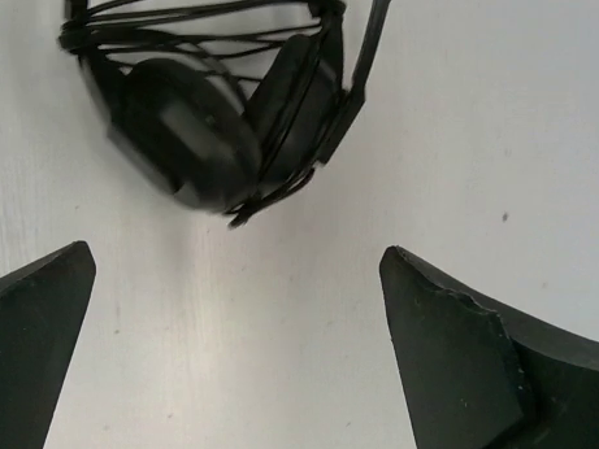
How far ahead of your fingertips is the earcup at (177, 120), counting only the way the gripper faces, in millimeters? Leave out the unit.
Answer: 105
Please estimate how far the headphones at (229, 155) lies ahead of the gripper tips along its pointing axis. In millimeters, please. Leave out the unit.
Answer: 94
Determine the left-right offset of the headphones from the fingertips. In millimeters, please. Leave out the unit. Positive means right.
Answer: -8
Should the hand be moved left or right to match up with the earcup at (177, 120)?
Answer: left
